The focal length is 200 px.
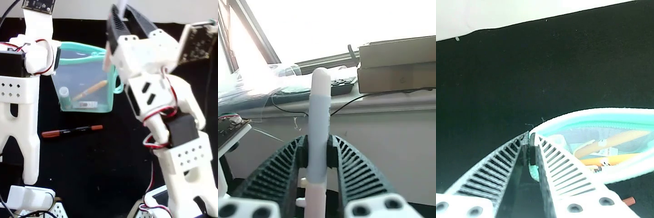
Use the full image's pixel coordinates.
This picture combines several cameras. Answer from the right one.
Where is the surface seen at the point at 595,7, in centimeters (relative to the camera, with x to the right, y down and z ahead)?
(6.7, -13.4, 27.2)

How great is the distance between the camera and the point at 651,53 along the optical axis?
0.264m

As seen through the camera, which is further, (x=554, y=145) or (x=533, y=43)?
(x=533, y=43)

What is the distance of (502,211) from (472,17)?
0.271m

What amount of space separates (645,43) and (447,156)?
300mm

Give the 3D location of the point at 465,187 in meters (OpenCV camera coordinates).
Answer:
(-0.035, 0.035, 0.091)

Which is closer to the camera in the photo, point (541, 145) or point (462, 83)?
point (541, 145)

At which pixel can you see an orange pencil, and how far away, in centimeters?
[604, 144], 18.3 centimeters

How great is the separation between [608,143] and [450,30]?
0.835 ft

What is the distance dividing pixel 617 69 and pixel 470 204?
243mm

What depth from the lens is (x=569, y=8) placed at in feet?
0.901

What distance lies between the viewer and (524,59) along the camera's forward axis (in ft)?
0.908

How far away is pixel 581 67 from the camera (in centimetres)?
27.1

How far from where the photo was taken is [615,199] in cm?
8.2

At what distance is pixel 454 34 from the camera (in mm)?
285

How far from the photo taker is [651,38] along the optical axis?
0.265 metres

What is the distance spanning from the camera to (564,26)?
0.900 feet
